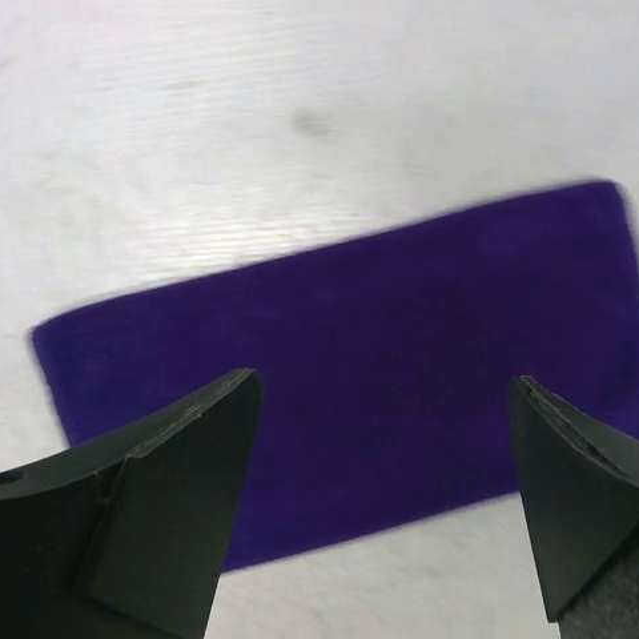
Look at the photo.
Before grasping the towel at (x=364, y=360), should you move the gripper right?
No

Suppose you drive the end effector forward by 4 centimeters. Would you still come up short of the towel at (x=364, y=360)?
Yes

